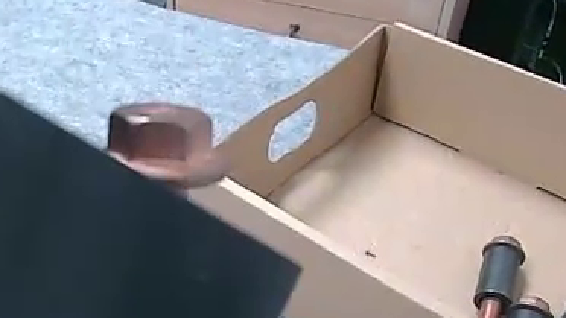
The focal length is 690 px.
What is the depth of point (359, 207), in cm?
39.5
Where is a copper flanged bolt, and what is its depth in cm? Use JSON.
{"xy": [162, 140], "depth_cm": 10.5}
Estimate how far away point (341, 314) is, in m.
0.324
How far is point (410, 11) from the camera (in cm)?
118.6
